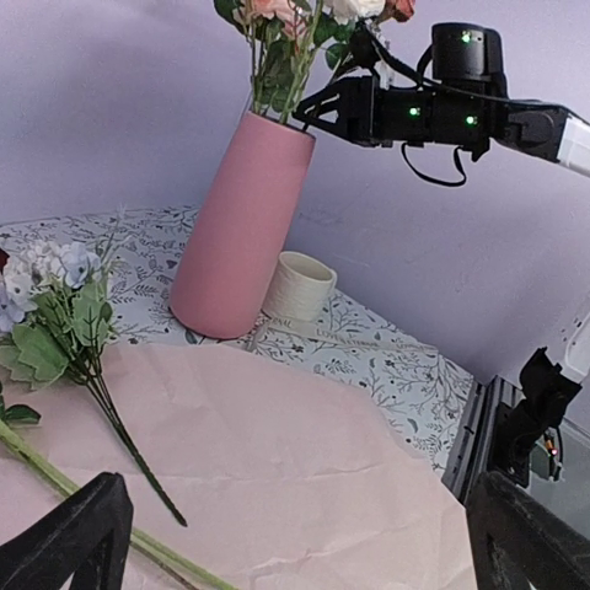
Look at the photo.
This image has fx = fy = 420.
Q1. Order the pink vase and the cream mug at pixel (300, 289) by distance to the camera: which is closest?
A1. the pink vase

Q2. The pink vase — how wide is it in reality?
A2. 106 millimetres

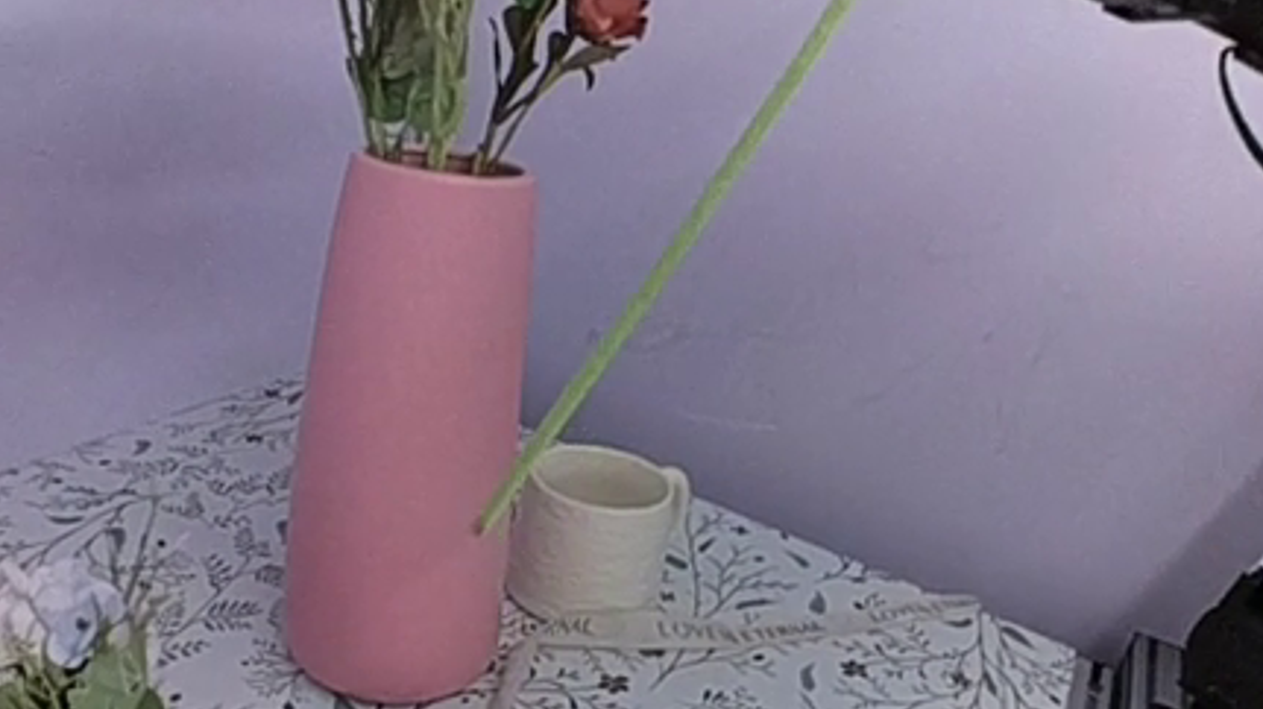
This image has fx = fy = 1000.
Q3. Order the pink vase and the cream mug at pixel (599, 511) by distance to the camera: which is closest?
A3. the pink vase

